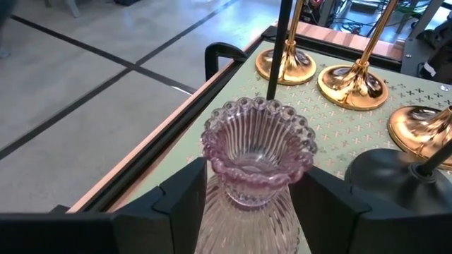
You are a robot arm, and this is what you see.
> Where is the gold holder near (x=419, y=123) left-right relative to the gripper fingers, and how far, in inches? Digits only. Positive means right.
5.9
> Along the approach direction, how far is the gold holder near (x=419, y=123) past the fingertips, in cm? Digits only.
8.2
